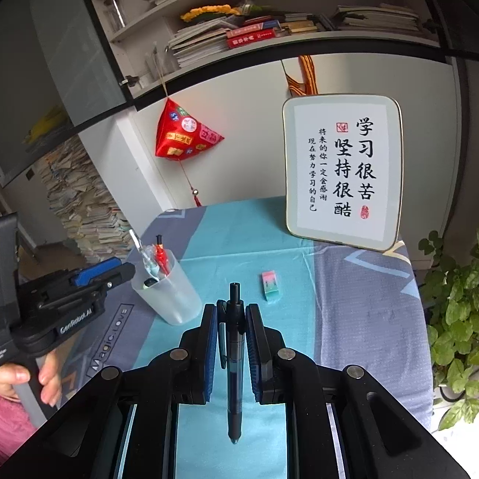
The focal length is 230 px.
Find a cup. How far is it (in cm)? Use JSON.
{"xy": [172, 296], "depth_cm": 29.1}
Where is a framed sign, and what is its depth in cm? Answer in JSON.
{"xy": [343, 142], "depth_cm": 27.9}
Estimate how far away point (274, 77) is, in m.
0.459
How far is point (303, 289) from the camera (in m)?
0.307
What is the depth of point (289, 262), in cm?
34.9
